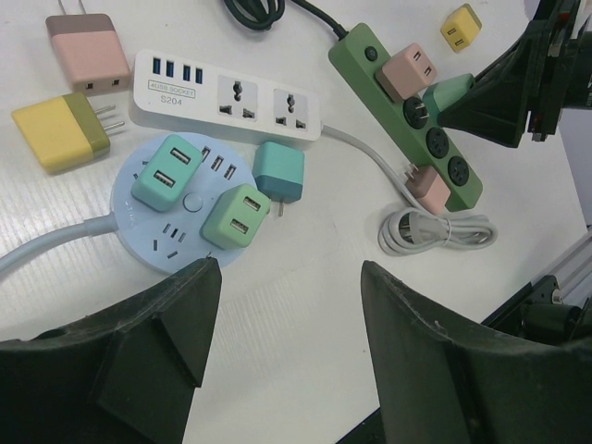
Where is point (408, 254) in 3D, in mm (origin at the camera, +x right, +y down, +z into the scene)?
(123, 33, 411)

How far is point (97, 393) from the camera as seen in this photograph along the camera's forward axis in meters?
0.062

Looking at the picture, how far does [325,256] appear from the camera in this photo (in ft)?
1.165

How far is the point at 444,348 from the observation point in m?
0.061

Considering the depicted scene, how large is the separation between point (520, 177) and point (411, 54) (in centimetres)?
32.2

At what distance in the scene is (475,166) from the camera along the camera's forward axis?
0.490 meters

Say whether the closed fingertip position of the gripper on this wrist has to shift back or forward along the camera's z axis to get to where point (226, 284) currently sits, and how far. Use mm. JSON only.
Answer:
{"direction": "forward", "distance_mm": 154}

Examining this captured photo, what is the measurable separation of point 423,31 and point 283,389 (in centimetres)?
45.4

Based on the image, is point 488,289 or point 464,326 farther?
point 488,289

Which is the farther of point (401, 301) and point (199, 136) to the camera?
point (199, 136)

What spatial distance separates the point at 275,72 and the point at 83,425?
13.31 inches

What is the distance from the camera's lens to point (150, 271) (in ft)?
0.901

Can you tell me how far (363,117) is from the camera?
39.8cm

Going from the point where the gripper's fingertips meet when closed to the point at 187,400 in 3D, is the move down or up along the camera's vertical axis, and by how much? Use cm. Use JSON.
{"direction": "down", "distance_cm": 3.7}

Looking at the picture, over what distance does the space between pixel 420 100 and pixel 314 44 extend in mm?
131

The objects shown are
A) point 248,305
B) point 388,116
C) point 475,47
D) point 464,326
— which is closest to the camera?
point 464,326

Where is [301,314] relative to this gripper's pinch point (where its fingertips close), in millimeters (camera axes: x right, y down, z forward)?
(6, 66, 186)

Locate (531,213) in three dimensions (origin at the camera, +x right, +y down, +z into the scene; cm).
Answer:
(35.4, -1.9, 54.8)

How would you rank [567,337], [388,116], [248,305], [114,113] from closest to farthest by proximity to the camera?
[114,113] → [248,305] → [388,116] → [567,337]

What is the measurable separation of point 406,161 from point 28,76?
0.360 m

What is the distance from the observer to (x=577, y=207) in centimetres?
62.5

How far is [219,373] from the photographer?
0.964ft

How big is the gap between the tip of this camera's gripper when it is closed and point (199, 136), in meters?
0.167

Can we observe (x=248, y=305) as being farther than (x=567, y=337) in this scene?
No

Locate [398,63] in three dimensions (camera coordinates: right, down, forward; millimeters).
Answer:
(94, -154, 343)

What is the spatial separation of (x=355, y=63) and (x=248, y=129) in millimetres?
149

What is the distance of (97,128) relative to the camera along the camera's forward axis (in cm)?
24.3
